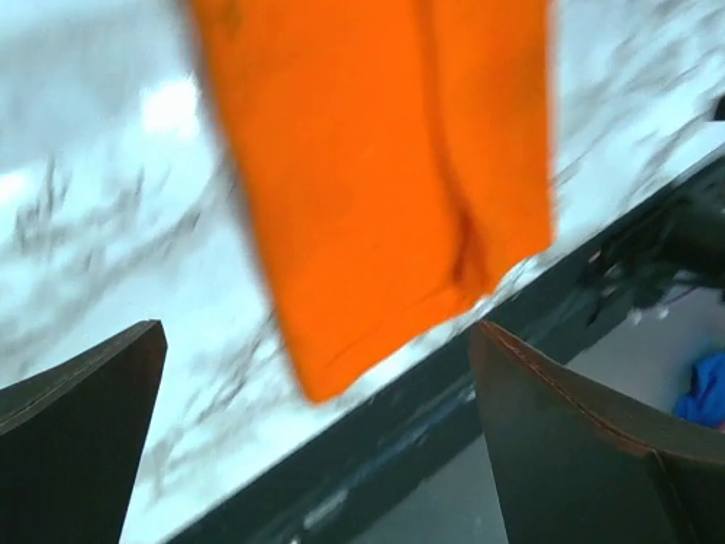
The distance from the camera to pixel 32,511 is 3 inches.
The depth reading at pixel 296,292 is 11 inches.
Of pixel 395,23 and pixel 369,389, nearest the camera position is pixel 395,23.
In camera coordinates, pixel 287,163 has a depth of 10 inches.
